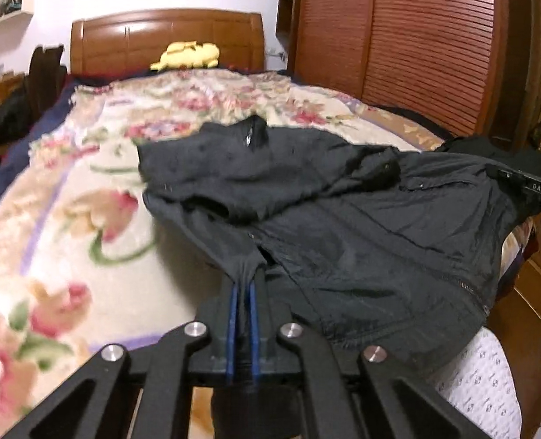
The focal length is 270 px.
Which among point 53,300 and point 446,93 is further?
point 446,93

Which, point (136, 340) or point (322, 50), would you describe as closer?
point (136, 340)

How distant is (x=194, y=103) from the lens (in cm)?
98.9

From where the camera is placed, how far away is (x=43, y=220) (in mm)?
333

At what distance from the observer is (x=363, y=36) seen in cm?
110.1

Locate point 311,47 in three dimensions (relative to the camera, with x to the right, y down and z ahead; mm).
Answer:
(298, -1131, 1510)

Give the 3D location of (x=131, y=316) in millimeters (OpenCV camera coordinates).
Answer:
(-140, 102, 238)

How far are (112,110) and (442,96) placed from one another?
53.02 inches

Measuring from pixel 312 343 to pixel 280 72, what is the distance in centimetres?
199.4

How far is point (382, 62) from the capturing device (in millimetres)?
1059

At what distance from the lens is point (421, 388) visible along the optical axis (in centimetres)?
5.2

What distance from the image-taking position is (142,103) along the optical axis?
98.0 centimetres

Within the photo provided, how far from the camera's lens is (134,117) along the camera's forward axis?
0.79m

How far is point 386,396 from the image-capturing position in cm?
5.2

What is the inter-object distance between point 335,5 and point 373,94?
0.65 m

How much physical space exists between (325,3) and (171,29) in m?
1.08

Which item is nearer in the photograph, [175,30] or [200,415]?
[200,415]

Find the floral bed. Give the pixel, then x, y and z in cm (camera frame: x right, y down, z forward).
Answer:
(51,224), at (-35.2, 1.2, 33.0)
